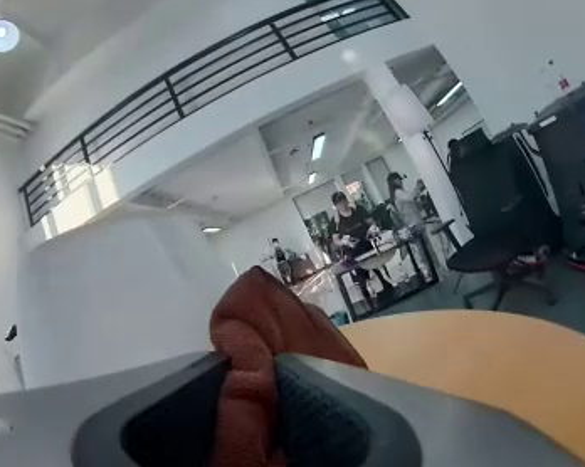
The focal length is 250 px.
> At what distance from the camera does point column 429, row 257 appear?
About 2.34m.
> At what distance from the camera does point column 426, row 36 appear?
About 2.29m.
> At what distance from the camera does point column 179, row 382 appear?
About 0.07m.
